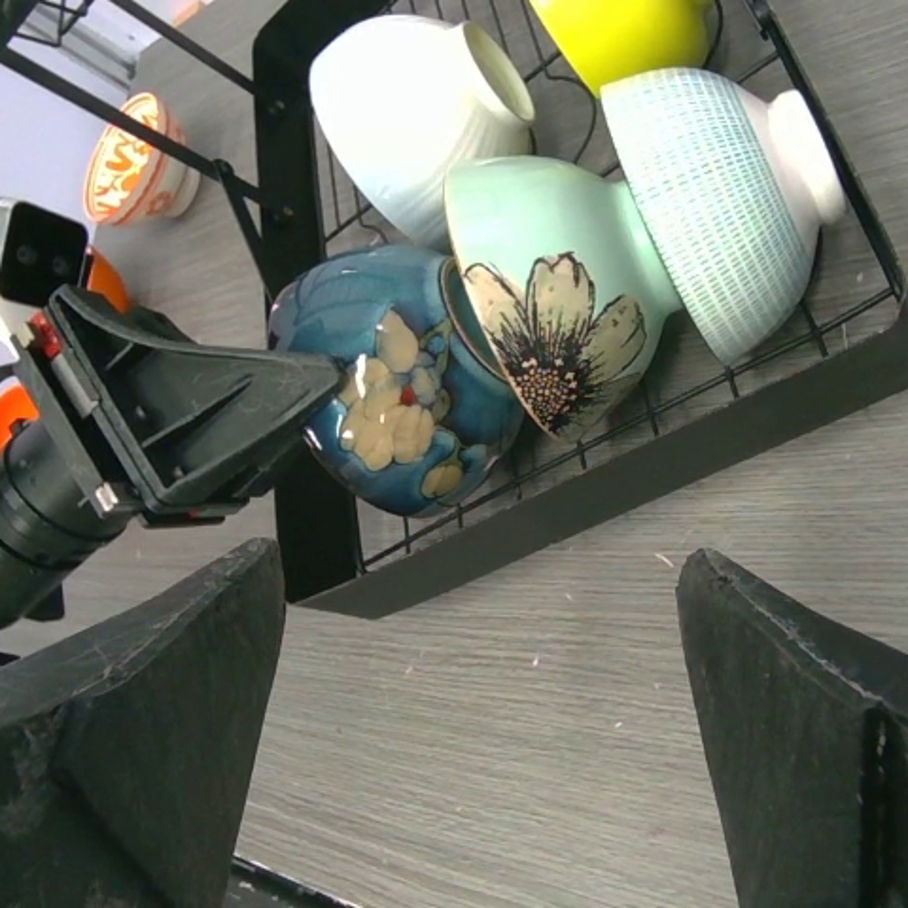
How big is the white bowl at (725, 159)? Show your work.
True size ≈ 8.7 cm
Edge pixels: (685, 69), (790, 312)
Apparent size = √((790 − 685)² + (312 − 69)²) = 265 px
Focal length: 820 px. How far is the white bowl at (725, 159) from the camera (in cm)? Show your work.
Distance from the camera = focal length × true size / apparent size = 820 × 8.7 / 265 = 26.9 cm
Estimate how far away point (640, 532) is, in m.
0.35
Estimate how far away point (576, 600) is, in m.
0.36
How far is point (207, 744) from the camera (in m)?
0.11
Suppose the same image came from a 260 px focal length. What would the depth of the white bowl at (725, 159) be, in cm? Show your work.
Distance from the camera = focal length × true size / apparent size = 260 × 8.7 / 265 = 8.5 cm
